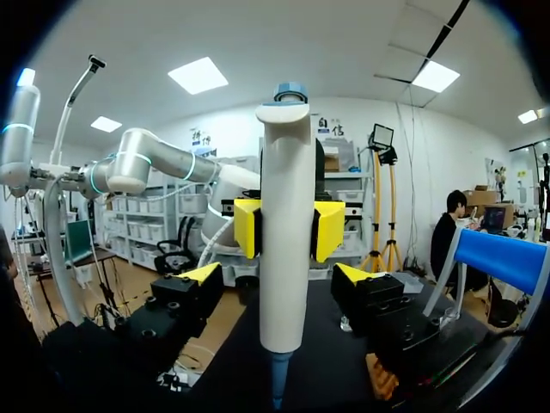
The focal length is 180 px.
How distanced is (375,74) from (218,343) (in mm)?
3232

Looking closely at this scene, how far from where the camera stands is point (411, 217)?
2.083 meters

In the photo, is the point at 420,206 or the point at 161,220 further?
the point at 161,220

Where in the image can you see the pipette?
[285, 216]

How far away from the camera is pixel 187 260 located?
1.639m

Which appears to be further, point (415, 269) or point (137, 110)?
point (137, 110)

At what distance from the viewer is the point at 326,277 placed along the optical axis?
1870mm

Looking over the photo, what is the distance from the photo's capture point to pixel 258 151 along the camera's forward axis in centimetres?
245.6

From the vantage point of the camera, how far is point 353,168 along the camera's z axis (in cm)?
184.0

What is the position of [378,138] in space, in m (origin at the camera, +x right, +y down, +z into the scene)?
(0.984, -0.617, 1.515)

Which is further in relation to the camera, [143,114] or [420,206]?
[143,114]

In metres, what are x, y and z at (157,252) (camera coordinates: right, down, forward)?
(-1.831, 0.781, 2.228)

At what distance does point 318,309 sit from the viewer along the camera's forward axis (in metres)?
0.484

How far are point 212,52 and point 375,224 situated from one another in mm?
2483

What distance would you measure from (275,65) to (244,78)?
0.458 metres

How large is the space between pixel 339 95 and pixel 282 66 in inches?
39.48

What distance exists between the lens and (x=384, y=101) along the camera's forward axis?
217.4cm

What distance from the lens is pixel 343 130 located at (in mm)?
2280
